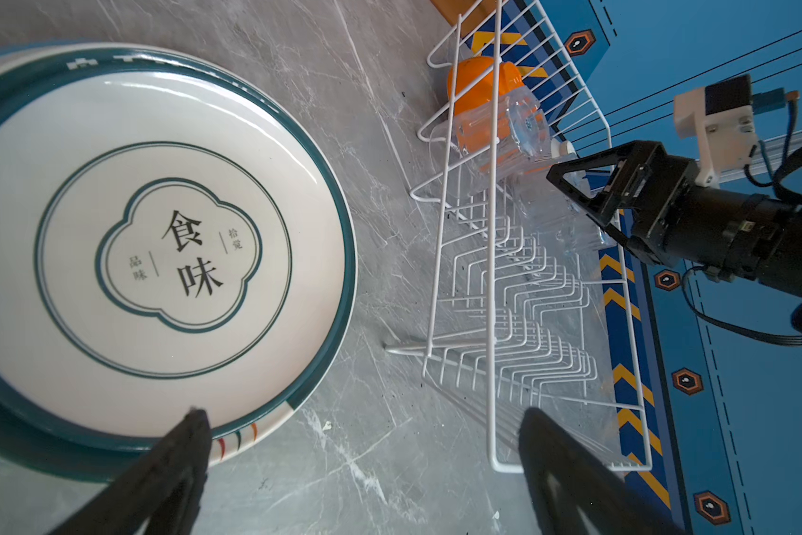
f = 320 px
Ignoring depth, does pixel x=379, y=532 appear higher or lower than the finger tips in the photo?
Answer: Pixel x=379, y=532 is lower in the photo.
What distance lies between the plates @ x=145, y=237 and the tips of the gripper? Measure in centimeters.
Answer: It measures 14.5 centimetres.
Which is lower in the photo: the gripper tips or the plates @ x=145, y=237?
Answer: The gripper tips are lower in the photo.
